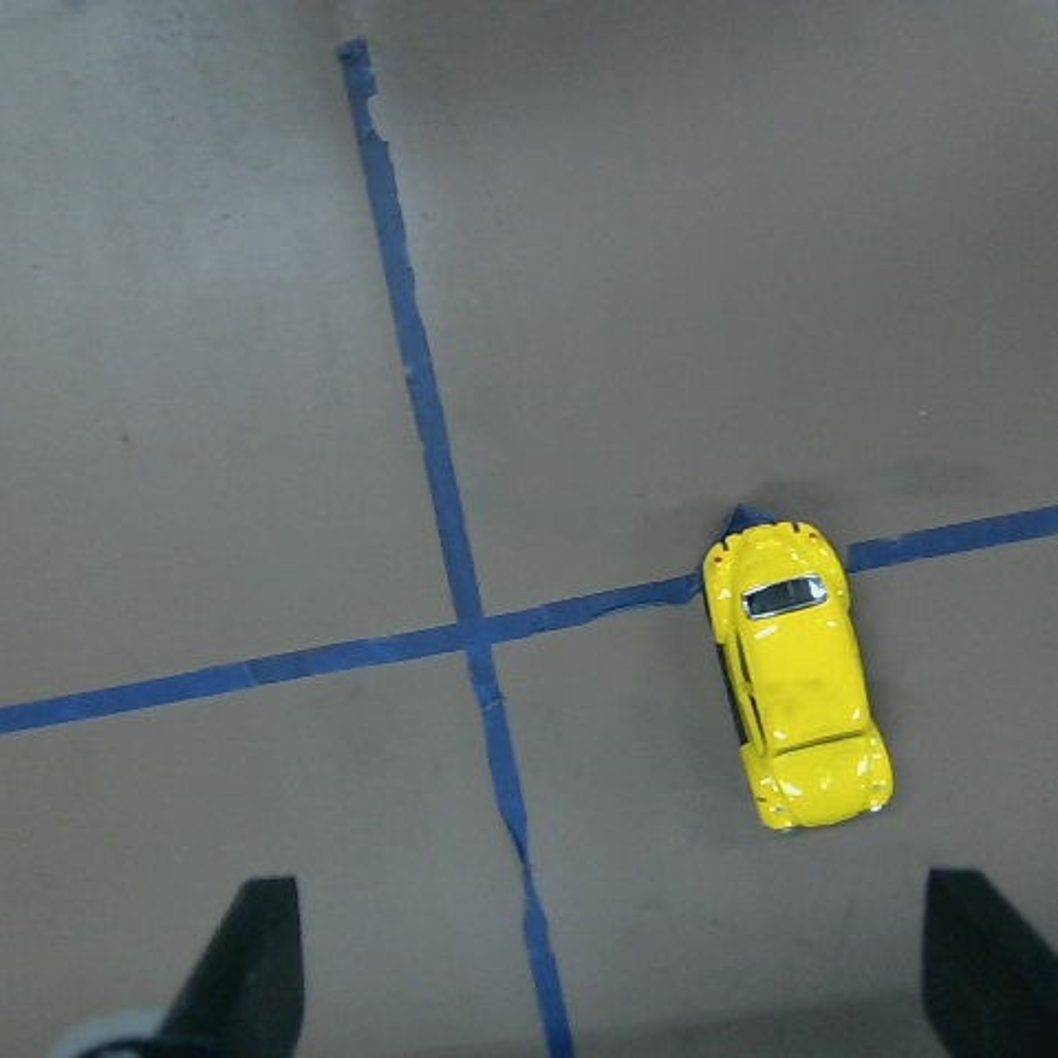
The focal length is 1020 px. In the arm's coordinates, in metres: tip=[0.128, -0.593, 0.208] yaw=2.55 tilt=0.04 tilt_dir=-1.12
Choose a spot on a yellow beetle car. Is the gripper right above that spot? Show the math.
Yellow beetle car: at (818, 770)
Where the gripper would land: (589, 649)
Error right in the image ≈ 0.076 m
Error up in the image ≈ -0.036 m
Image right, in the arm's axes = (cos(yaw), sin(yaw)) = (cos(2.55), sin(2.55)) = (-0.830, 0.558)
Image up, in the arm's axes = (-sin(yaw), cos(yaw)) = (-0.558, -0.830)
Move = error right × image right + error up × image up = 0.076 × (-0.830, 0.558) + (-0.036) × (-0.558, -0.830) = (-0.043, 0.072) m
Target = tip + move = (0.128, -0.593) + (-0.043, 0.072) = (0.085, -0.521) m
Length of the move = √((-0.043)² + 0.072²) = 0.084 m
Lined up (within 0.02 m)? 0.084 ≥ 0.02, so no
